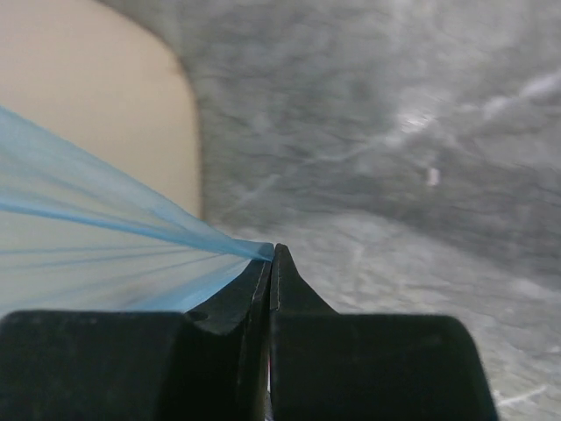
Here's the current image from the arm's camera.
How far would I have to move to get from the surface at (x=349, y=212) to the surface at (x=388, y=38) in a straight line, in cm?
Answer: 8
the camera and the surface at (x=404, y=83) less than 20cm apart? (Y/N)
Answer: Y
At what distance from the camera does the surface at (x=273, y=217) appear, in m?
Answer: 0.21
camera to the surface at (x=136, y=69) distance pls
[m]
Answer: 0.19
